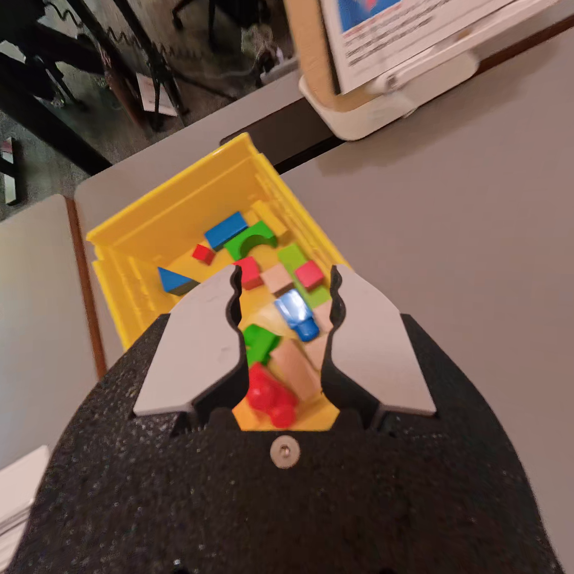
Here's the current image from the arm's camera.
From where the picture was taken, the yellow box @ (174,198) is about 10.9 in away.
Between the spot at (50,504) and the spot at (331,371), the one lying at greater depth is the spot at (331,371).
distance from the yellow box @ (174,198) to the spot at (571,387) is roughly 18.0 in
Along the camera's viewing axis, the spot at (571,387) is 9.4 in out.
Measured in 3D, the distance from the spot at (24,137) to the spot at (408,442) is 107.5 in.
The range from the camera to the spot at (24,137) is 66.9 in.
